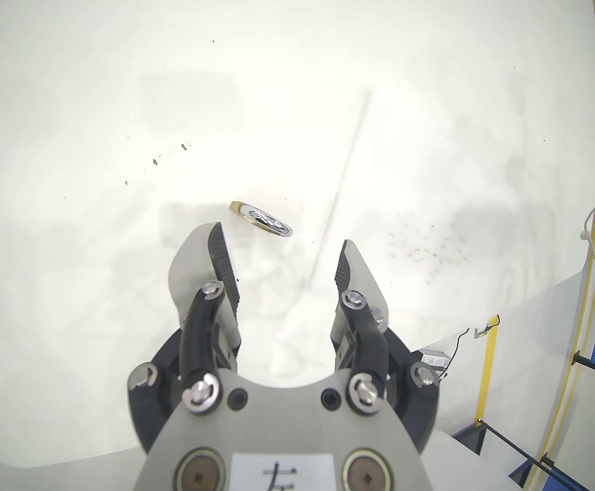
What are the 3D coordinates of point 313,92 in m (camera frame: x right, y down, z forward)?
(0.020, -0.132, 0.188)

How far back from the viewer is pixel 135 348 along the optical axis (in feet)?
0.60

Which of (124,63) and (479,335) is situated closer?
(124,63)

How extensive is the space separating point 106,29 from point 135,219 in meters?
0.14

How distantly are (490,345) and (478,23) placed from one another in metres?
1.92

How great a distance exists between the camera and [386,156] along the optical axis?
21.8 centimetres

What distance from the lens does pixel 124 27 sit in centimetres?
14.0

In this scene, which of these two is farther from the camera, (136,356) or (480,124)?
(480,124)

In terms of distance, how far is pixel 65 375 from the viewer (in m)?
0.17

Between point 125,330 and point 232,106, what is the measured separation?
0.20 metres

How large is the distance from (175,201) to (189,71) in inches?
3.81

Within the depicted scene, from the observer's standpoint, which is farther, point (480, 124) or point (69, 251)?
point (480, 124)

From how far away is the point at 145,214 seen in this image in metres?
0.17

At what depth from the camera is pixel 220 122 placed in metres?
0.17

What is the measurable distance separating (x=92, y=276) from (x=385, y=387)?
0.680 feet

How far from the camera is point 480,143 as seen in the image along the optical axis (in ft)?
0.84

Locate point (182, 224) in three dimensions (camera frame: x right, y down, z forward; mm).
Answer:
(-85, -17, 177)

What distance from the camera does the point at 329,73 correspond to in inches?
7.44

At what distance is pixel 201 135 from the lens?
6.65 inches

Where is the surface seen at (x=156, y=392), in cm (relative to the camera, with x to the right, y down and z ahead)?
(-4.1, 4.5, 6.6)

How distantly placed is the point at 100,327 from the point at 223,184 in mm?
153

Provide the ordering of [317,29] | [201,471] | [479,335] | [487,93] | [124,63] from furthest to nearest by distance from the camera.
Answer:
[479,335], [487,93], [317,29], [124,63], [201,471]

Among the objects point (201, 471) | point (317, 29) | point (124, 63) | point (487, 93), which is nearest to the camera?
point (201, 471)
